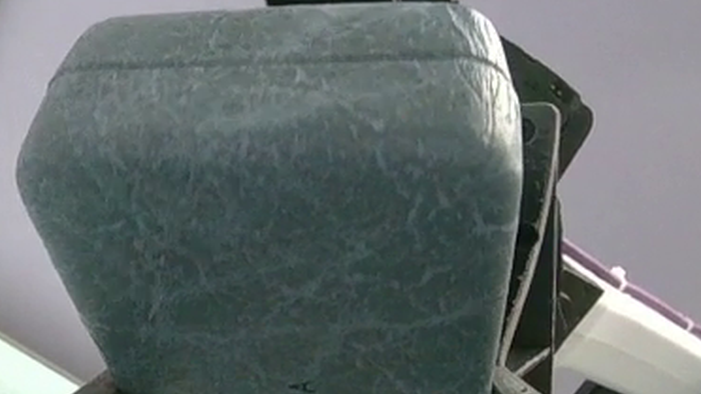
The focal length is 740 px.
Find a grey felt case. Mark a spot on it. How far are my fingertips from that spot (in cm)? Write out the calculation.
Where the fingertips would meet: pixel (308, 363), depth ~ 14.9 cm
Grey felt case: pixel (270, 195), depth ~ 9.8 cm
Forward = object depth - fingertip depth = 9.8 - 14.9 = -5.1 cm
Right of the fingertips ~ -0.4 cm
Down from the fingertips ~ -2.8 cm
Total distance = sqrt(forward**2 + right**2 + down**2) = sqrt((-5.1)**2 + (-0.4)**2 + (-2.8)**2) = 5.8 cm
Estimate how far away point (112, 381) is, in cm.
12.8
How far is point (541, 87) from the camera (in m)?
0.30
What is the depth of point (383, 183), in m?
0.10
